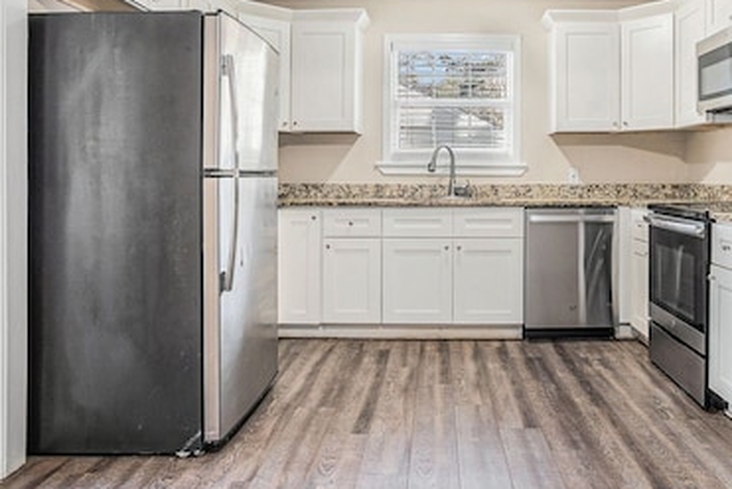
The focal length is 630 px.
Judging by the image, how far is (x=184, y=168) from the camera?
102 inches

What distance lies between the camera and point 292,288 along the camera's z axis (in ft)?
14.6

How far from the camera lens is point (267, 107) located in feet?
10.1

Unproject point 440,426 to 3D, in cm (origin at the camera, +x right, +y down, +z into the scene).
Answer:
(35, 80, 285)

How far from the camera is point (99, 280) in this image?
2670 millimetres

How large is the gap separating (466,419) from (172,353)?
50.6 inches

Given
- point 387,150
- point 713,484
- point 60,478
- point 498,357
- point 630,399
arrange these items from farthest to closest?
point 387,150 > point 498,357 > point 630,399 > point 60,478 > point 713,484

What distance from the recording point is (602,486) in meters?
2.23

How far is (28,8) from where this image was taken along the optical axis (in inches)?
108

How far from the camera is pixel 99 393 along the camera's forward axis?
2.71 meters

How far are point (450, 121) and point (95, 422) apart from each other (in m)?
3.11

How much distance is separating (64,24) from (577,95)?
3186 millimetres

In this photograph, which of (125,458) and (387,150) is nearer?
(125,458)

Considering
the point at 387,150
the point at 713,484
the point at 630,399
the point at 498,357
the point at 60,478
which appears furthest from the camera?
the point at 387,150

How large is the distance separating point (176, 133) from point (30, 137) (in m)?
0.56

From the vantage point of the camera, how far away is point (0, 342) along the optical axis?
8.33 feet

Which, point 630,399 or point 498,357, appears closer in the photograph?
point 630,399

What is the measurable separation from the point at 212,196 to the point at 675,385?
2494 millimetres

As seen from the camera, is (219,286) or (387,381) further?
(387,381)

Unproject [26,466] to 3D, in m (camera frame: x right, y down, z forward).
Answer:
(-1.24, 0.81, 2.70)

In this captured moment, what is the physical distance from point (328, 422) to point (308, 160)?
96.2 inches

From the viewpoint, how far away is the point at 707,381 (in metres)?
2.83

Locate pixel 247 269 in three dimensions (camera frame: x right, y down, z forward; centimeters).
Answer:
(-50, 10, 291)
